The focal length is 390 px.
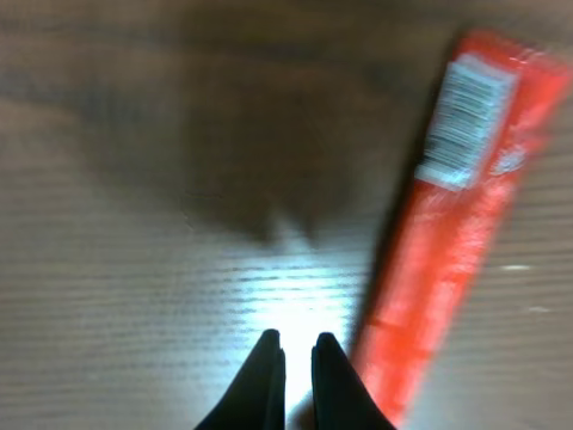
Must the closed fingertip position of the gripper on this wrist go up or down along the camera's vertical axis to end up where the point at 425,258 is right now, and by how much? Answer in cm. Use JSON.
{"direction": "up", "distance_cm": 2.1}

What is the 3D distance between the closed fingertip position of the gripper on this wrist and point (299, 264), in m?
0.030

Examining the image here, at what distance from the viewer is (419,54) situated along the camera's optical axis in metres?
0.101

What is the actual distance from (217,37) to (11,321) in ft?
0.357

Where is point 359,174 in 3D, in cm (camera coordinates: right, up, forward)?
(2.1, 1.1, 11.0)

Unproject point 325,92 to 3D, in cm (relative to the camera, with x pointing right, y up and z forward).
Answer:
(1.1, 3.3, 10.4)

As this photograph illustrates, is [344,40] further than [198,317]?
No

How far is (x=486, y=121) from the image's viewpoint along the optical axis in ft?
0.336

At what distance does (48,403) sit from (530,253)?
16.6 centimetres

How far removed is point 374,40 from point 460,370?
10.8 centimetres

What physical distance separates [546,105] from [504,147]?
0.016 metres

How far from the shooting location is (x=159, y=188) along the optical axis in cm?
11.2

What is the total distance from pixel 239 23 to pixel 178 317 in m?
0.088

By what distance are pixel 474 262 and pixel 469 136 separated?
38 mm

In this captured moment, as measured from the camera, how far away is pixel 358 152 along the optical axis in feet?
0.355

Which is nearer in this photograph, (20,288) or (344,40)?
(344,40)

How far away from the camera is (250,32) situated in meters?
0.100

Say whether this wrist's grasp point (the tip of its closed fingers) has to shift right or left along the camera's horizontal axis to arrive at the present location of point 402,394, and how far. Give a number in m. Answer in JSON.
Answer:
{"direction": "right", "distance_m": 0.036}

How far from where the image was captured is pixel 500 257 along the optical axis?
0.116 metres

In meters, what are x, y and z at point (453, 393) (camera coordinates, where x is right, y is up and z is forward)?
(0.058, -0.062, 0.131)

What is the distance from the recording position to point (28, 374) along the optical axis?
13.1 centimetres

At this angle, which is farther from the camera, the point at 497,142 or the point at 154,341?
the point at 154,341

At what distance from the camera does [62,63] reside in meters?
0.103

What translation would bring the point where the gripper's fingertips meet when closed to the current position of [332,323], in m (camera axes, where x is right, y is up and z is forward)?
(0.012, -0.001, 0.028)

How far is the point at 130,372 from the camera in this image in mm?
130
